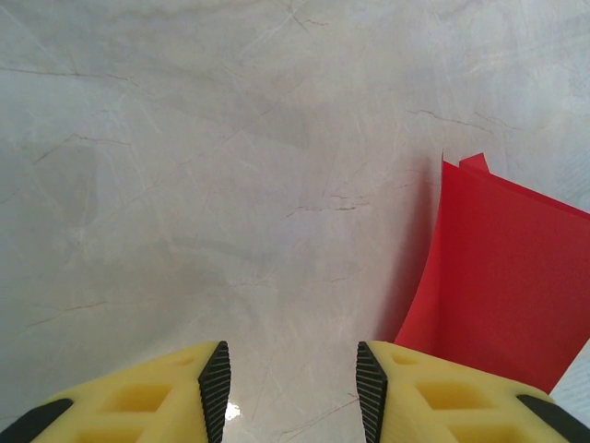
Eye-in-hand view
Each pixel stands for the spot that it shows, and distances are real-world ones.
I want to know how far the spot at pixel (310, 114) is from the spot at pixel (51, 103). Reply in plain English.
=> It comes to 3 in.
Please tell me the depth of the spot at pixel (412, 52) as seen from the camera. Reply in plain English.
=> Approximately 6 in.
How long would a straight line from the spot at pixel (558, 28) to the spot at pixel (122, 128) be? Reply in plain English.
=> Roughly 11 in in a straight line.
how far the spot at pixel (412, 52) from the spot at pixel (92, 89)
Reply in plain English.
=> ~5 in
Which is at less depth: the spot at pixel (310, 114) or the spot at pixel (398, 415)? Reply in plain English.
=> The closer one is the spot at pixel (398, 415).
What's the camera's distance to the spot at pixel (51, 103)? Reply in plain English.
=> Depth: 3 in.
